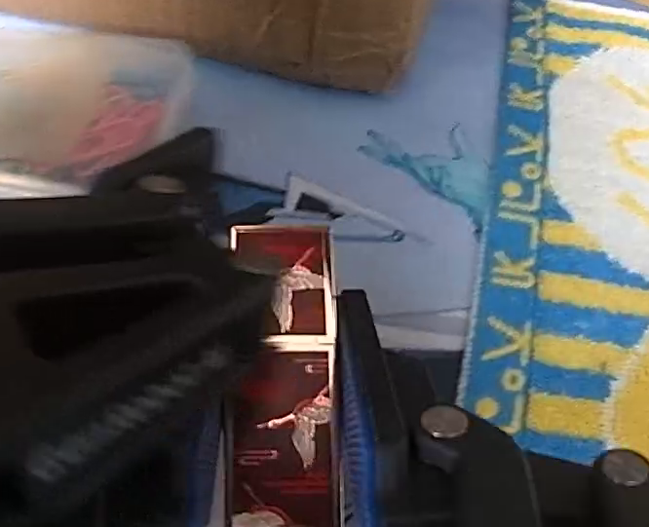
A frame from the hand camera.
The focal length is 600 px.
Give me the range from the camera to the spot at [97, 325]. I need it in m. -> 0.072
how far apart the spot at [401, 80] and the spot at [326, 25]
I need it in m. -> 0.041
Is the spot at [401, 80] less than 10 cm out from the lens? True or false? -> false
